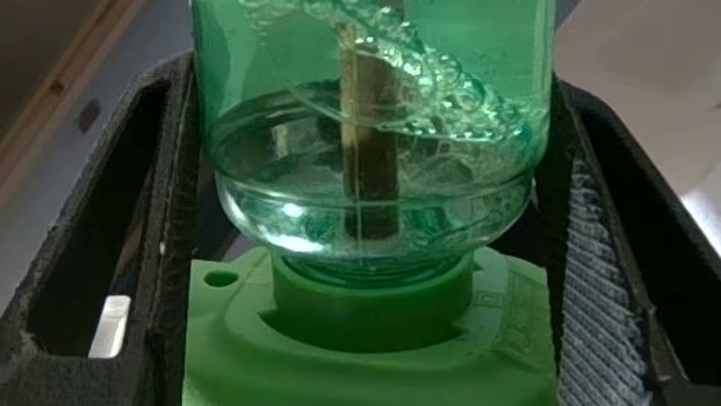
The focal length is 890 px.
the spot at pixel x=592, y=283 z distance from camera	103 mm.
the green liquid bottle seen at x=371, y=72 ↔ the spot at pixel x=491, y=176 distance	21 mm.
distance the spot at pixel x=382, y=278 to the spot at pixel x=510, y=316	21 mm.
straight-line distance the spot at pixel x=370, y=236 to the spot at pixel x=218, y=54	30 mm.
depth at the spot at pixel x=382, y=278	120 mm.
